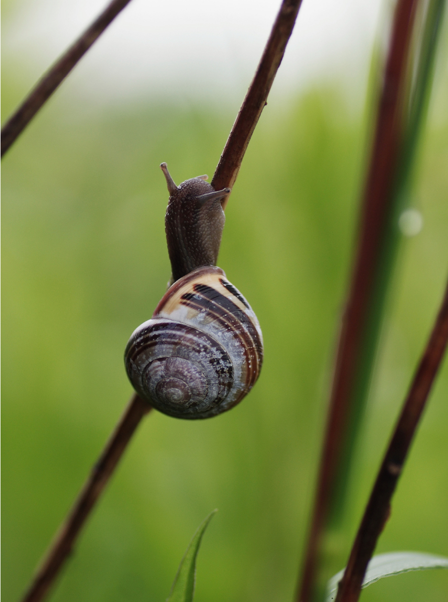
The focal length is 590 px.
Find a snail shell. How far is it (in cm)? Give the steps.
Position in the image: (197, 347)
Opposite edges: (167, 413), (227, 280)
Size in pixels = sqrt((227 - 167)**2 + (413 - 280)**2) = 146 px
True size ~ 2.0 cm
Distance from the camera = focal length * true size / size in pixels = 590 * 2.0 / 146 = 8.1 cm
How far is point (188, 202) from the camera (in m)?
0.09
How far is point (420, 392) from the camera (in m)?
0.05
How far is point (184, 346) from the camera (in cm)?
8.0
